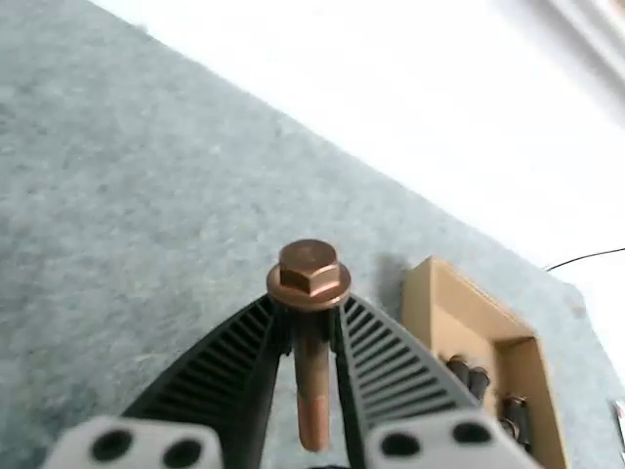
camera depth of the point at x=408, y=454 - 0.07 m
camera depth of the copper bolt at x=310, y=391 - 0.13 m
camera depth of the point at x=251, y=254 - 0.33 m
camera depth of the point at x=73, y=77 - 0.33 m
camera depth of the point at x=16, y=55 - 0.31 m
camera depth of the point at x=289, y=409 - 0.27 m
